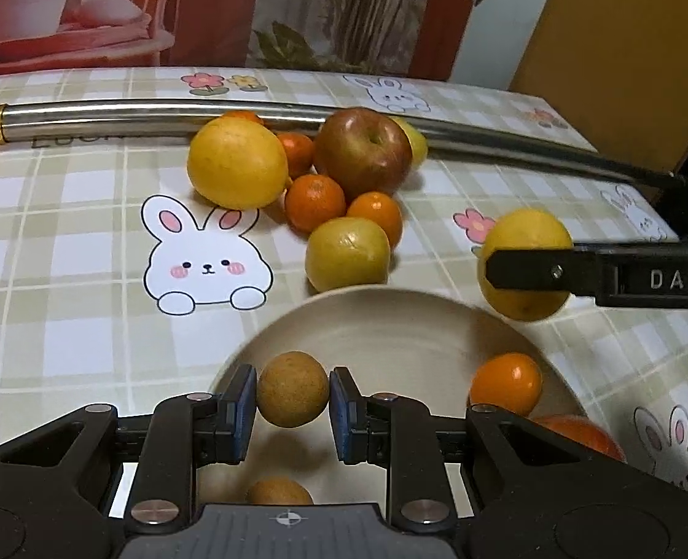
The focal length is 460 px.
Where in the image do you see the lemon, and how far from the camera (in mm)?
[528, 230], 208 mm

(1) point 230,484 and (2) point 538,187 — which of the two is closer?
(1) point 230,484

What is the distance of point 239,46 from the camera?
1.987 feet

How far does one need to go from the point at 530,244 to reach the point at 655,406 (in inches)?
7.49

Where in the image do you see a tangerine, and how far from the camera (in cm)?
(506, 384), 19.5 cm

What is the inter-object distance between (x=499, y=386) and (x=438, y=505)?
0.146m

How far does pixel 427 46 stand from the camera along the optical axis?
0.719 meters

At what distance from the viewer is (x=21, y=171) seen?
0.252 meters

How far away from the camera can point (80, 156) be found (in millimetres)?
278

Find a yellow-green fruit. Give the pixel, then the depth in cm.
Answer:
(346, 255), 23.3 cm

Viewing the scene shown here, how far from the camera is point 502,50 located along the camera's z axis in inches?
41.72

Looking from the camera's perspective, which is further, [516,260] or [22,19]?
[22,19]

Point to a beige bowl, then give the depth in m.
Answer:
[397, 319], 0.237 m

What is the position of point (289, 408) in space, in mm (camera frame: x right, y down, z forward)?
(-17, 42, 146)

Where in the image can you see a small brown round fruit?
(293, 388)

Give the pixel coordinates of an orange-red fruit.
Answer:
[585,436]

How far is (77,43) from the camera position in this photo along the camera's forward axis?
1.584ft

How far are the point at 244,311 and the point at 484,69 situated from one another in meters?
1.106

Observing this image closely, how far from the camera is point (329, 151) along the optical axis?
0.920ft

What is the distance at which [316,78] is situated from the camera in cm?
46.1

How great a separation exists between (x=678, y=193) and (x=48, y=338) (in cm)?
84.3

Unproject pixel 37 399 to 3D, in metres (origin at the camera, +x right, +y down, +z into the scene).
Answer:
(-0.135, 0.056, 0.168)

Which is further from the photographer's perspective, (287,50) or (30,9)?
(287,50)
